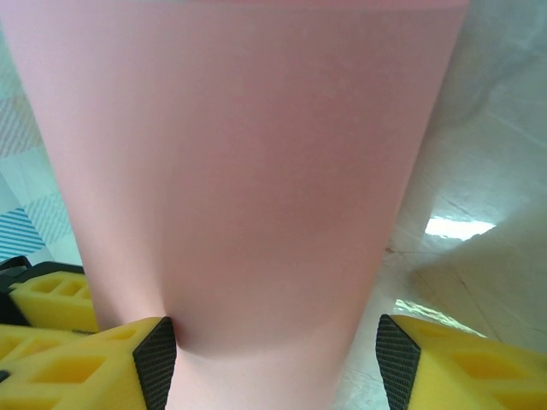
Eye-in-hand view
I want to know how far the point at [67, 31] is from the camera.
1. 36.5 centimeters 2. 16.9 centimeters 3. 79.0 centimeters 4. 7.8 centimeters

4

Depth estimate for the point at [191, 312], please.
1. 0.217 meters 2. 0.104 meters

2

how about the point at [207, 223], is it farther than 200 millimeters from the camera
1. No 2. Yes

1

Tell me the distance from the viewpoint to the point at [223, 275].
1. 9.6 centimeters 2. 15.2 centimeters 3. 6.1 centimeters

1

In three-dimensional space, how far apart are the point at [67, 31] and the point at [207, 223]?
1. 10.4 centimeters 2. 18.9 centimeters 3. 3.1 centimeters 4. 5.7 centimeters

4

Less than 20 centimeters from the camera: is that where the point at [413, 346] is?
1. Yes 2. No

1

